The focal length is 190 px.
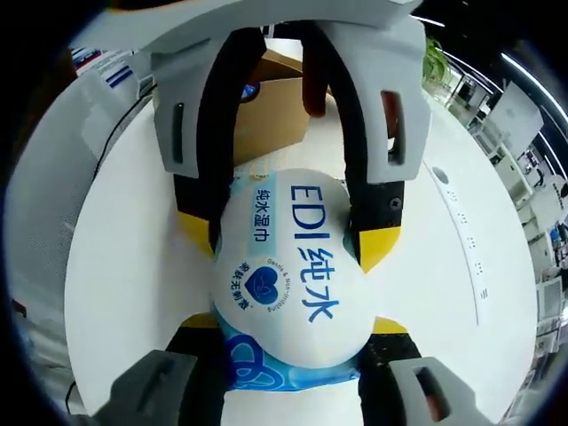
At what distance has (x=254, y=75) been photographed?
21.6 cm

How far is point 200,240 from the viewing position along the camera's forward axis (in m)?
0.098

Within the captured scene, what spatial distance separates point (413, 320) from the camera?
5.41 inches

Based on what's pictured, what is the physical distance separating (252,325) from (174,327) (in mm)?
100

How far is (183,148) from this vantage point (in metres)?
0.062

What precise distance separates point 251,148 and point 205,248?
0.127 metres

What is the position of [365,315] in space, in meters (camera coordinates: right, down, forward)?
(0.032, 0.039, 0.074)

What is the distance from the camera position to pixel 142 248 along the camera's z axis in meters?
0.138

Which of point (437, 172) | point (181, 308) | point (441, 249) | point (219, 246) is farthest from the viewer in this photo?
point (437, 172)

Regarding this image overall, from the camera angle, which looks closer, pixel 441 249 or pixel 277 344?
pixel 277 344

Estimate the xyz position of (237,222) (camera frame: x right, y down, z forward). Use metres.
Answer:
(-0.028, -0.003, 0.089)

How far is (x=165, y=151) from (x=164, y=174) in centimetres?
15.2

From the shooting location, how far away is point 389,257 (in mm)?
164

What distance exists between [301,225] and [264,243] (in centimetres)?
2.0

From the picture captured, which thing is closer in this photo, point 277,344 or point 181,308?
point 277,344

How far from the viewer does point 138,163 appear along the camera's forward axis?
183mm

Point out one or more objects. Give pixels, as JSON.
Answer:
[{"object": "tabletop", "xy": [133, 267]}]

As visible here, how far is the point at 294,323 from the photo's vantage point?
6.9 cm
